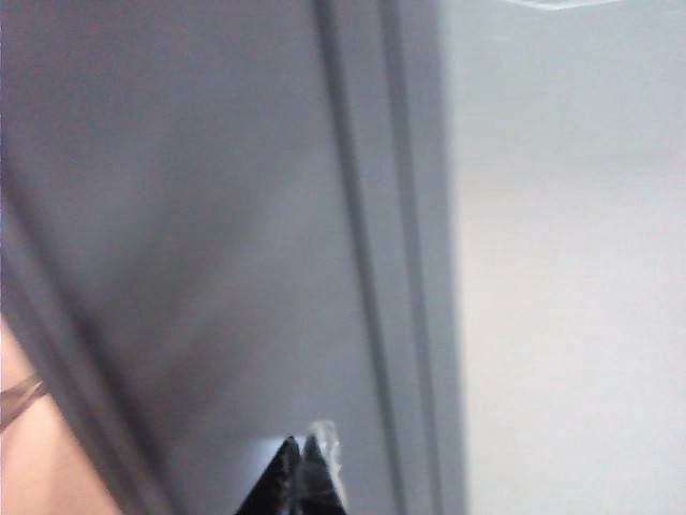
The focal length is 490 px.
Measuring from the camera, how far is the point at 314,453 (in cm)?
8.7

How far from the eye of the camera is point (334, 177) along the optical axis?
11.48 inches

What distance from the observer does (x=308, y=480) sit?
8.1 cm
